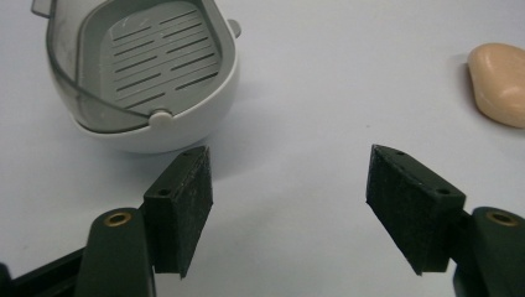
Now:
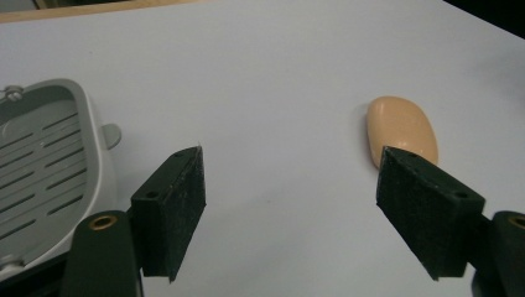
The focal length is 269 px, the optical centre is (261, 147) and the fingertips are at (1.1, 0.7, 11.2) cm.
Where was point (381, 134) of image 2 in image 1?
[491, 82]
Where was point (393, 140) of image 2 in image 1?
[505, 88]
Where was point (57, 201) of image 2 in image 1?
[184, 78]
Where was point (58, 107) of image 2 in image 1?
[173, 6]
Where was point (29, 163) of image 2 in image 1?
[151, 49]
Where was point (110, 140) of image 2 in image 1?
[235, 30]
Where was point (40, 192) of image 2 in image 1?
[165, 72]
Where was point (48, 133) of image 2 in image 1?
[166, 26]
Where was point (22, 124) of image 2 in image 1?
[142, 18]
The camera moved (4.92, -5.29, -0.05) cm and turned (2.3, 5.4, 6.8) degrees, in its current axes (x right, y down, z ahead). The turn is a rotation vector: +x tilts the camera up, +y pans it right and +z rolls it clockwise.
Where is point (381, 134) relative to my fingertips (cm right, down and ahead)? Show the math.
In image 1: (491, 82)
Lens distortion: small
Without the rotation = (491, 82) rotated by (-2.3, -5.4, -6.8) degrees = (441, 74)
Parallax in x = 441 - 381 = 60 px
Pixels from centre = 441 - 261 = 180 px
Depth = (focal length × move right - pixels from centre × move ahead) / parallax = (269 × 4.92 - 180 × (-0.05)) / 60 = (1323.48 - (-9)) / 60 = 1332.48 / 60 = 22.2 cm
Right of the camera = (x - centre x) × depth / focal length = (381 - 261) × 22.2 / 269 = 9.9 cm
Down from the camera = (y - centre y) × depth / focal length = (134 - 147) × 22.2 / 269 = -1.1 cm
Offset = (right, down, depth) - fingertips = (9.9, -1.1, 22.2) - (1.1, 0.7, 11.2) = (8.8, -1.8, 11.0) cm
Would closing now pinch that exact spot? no
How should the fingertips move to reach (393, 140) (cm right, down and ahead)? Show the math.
In image 1: (505, 88)
Lens distortion: small
Without the rotation = (505, 88) rotated by (-2.3, -5.4, -6.8) degrees = (453, 78)
Parallax in y = 78 - 140 = -62 px
Pixels from centre = 78 - 147 = -69 px
Depth = (focal length × move down - pixels from centre × move ahead) / parallax = (269 × (-5.29) - (-69) × (-0.05)) / (-62) = (-1423.01 - 3.45) / (-62) = -1426.46 / (-62) = 23.0 cm
Right of the camera = (x - centre x) × depth / focal length = (393 - 261) × 23.0 / 269 = 11.3 cm
Down from the camera = (y - centre y) × depth / focal length = (140 - 147) × 23.0 / 269 = -0.6 cm
Offset = (right, down, depth) - fingertips = (11.3, -0.6, 23.0) - (1.1, 0.7, 11.2) = (10.2, -1.3, 11.8) cm
Would closing now pinch that exact spot? no
